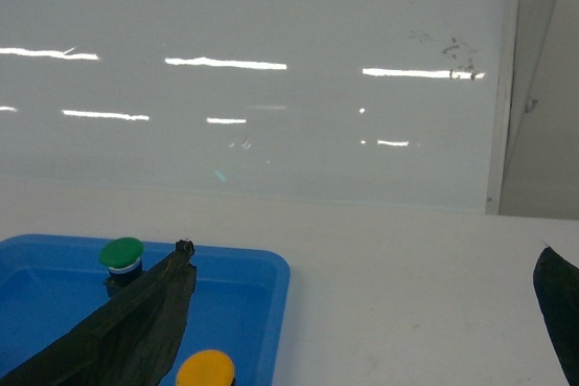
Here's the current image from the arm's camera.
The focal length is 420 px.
Operator: width of the green button at (x=120, y=253)?
Robot: 3.7 cm
Operator: Which lies at a shorter distance from the camera: the yellow button at (x=206, y=375) or the green button at (x=120, y=253)?
Robot: The yellow button
